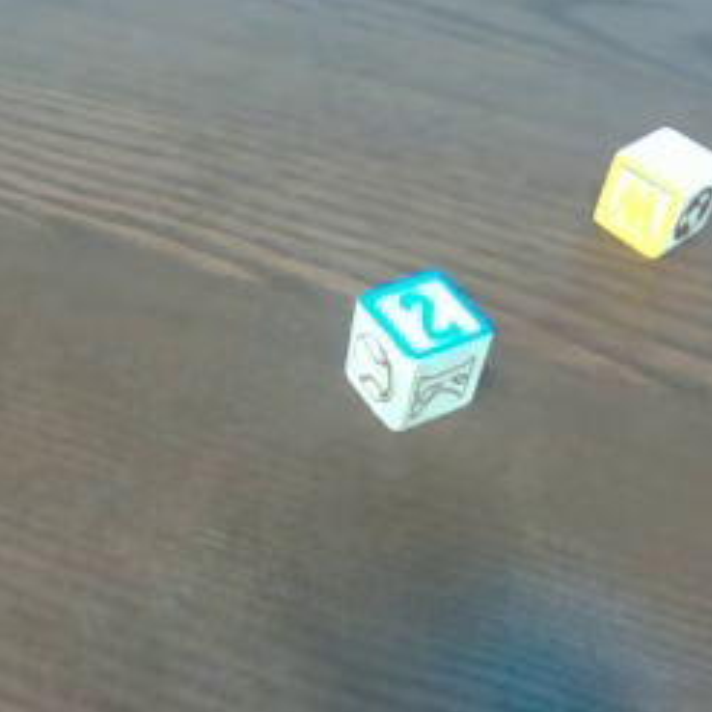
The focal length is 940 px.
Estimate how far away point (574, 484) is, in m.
0.273
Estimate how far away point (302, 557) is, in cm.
24.9
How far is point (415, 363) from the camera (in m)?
0.254
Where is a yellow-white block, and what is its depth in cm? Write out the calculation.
Location: (661, 195)
Opposite edges: (631, 246), (686, 138)
Size in the image = √((686 − 631)² + (246 − 138)²) = 121 px
Real size ≈ 4.2 cm
Depth = focal length × real size ÷ size in the image = 940 × 4.2 ÷ 121 = 32.6 cm
